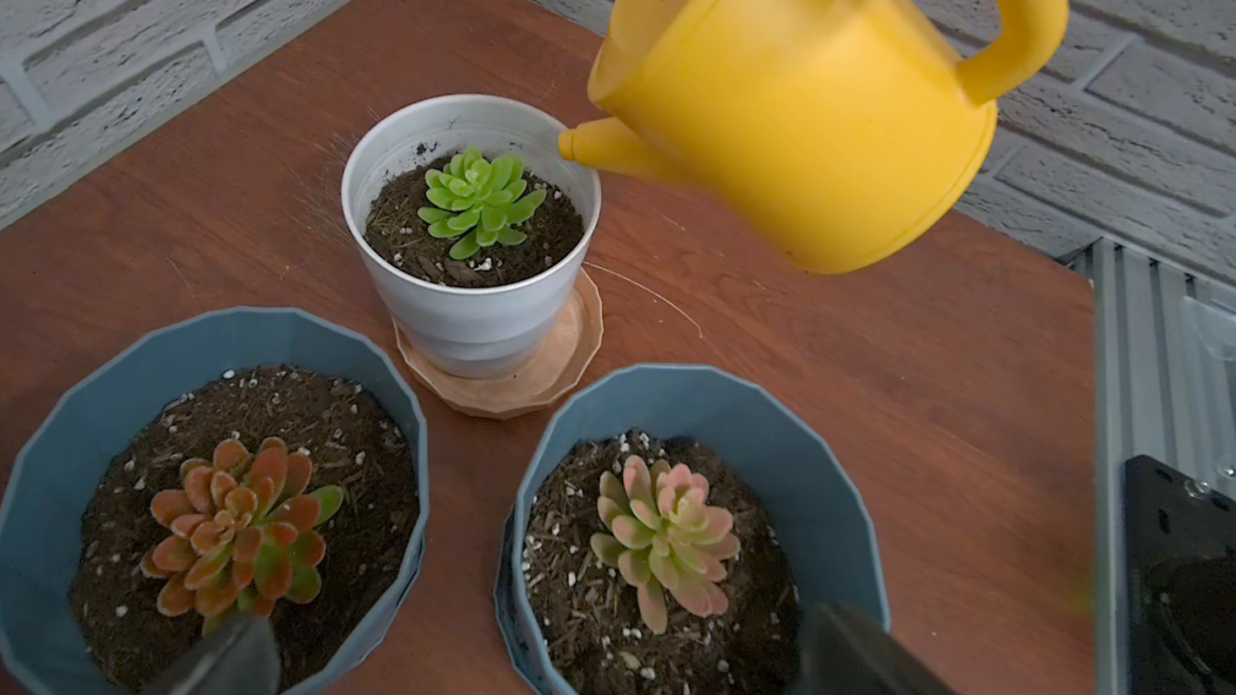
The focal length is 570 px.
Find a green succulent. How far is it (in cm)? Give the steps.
Location: (483, 201)
Endpoints: (429, 232), (523, 178)
Size in the image = sqrt((523 - 429)^2 + (232 - 178)^2) = 108 px
True size ≈ 6.1 cm
Depth = focal length * true size / size in the image = 570 * 6.1 / 108 = 32.2 cm
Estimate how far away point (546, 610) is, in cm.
23.6
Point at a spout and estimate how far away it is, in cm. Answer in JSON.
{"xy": [600, 142], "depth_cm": 24.2}
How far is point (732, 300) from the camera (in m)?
0.433
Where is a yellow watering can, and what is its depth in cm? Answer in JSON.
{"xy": [781, 85], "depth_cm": 17.3}
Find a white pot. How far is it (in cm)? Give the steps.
Location: (477, 328)
Endpoints: (402, 109), (550, 327)
Size in the image = sqrt((550 - 402)^2 + (327 - 109)^2) = 263 px
True size ≈ 14.3 cm
Depth = focal length * true size / size in the image = 570 * 14.3 / 263 = 31.0 cm
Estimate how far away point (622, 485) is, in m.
0.262
